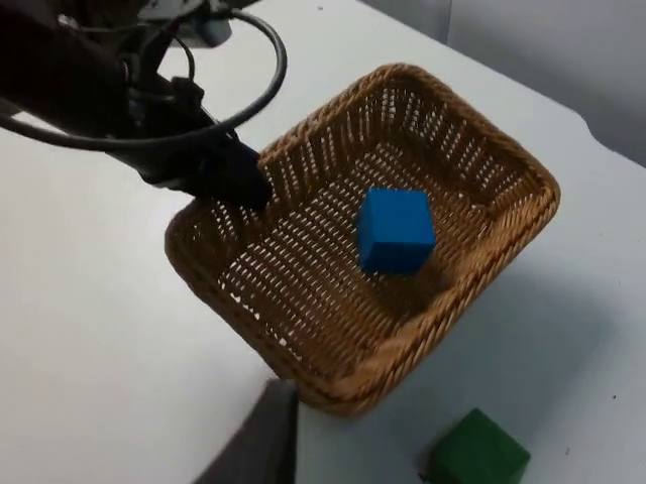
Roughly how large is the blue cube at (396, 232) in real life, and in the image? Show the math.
True size ≈ 7.1 cm
Edge pixels: (396, 190), (396, 273)
Apparent size = 273 − 190 = 83 px
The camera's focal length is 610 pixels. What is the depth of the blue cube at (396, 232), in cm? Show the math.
Depth = focal length × true size / apparent size = 610 × 7.1 / 83 = 52.2 cm
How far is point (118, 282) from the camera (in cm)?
59.7
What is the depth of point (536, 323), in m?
0.548
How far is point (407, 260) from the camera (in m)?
0.513
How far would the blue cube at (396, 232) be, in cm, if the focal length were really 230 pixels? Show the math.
Depth = focal length × true size / apparent size = 230 × 7.1 / 83 = 19.7 cm
